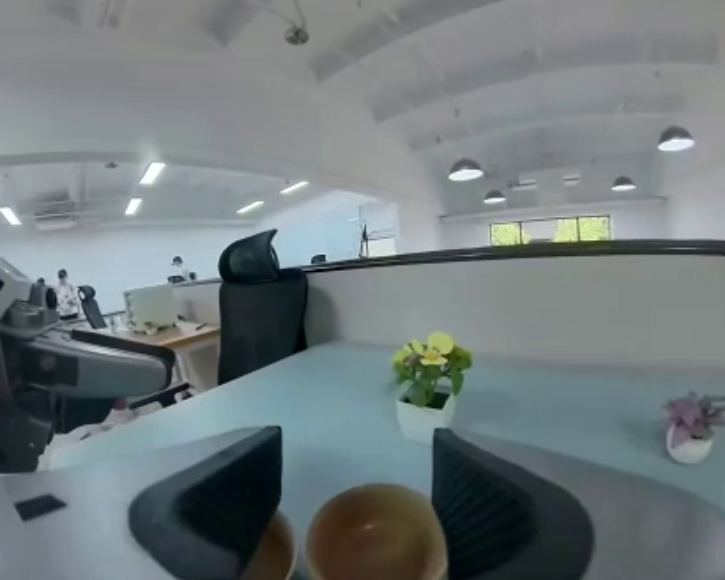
Give me the range from the camera to the surface at (448,140). Report lengths in cm. No need to be exact. 449 cm.
Checking: how far is the surface at (554,395) from my camera right now (cm)? No need to be exact. 39 cm.
Calculate the distance from the surface at (121,241) to the surface at (554,395). Report lengths in cm. No need to be exact. 584 cm.
Estimate the camera's range to the surface at (395,57). Report lengths in cm. No need to be exact. 289 cm.
Quick sanity check: the surface at (458,395) more than 64 cm out from the camera? (yes/no) No.
I want to know how far the surface at (121,241) is from the camera. Report lengths in cm. No need to be exact. 376 cm.
Is the surface at (179,121) less than 330 cm from the camera? (yes/no) Yes.
Between the surface at (395,57) and the surface at (179,121), how far is it (cm)? No need to be exact. 274 cm.
